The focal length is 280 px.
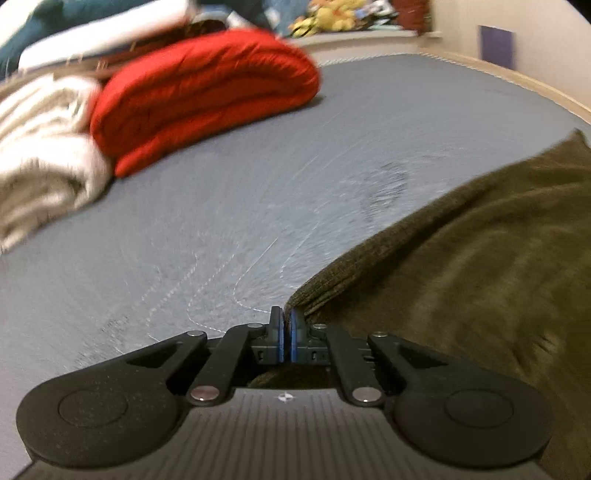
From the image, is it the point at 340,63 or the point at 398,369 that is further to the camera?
the point at 340,63

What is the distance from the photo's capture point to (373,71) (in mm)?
846

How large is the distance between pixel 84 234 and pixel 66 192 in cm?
17.3

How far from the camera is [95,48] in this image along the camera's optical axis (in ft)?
1.37

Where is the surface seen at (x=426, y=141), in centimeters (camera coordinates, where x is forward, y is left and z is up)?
(43.4, -25.6, 19.4)

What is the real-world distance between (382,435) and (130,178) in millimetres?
720

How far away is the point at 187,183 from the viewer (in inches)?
19.38

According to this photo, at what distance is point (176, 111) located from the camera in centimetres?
53.1

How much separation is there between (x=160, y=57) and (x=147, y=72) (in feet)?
0.20

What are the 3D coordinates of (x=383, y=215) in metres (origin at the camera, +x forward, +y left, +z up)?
(0.327, -0.119, 0.040)

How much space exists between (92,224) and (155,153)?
0.23 m

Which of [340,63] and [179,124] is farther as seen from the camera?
[340,63]

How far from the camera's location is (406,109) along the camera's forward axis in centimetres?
54.8

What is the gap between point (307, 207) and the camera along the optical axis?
36.6 centimetres

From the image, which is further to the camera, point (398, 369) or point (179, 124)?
point (179, 124)

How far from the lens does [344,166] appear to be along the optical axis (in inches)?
16.47

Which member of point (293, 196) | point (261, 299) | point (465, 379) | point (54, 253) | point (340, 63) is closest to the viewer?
point (465, 379)

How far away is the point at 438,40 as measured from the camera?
99.9cm

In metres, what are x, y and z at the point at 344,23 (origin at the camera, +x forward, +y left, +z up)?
(1.016, -0.286, 1.119)

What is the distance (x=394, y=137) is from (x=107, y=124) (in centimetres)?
60.5

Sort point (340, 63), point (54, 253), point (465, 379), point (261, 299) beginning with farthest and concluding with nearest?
point (340, 63), point (54, 253), point (261, 299), point (465, 379)

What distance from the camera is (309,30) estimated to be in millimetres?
1121

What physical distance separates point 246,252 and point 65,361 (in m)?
0.30
